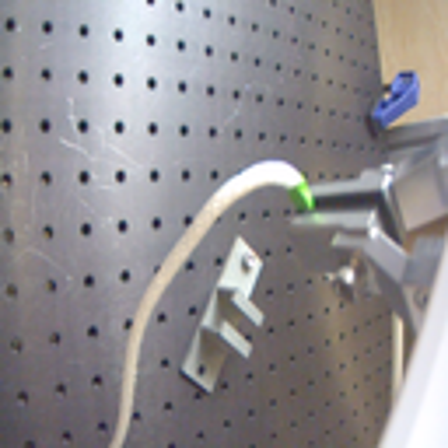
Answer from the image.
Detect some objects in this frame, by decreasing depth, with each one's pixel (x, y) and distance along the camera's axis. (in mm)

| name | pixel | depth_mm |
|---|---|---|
| blue plastic clip | [404, 92] | 424 |
| metal bracket | [218, 334] | 247 |

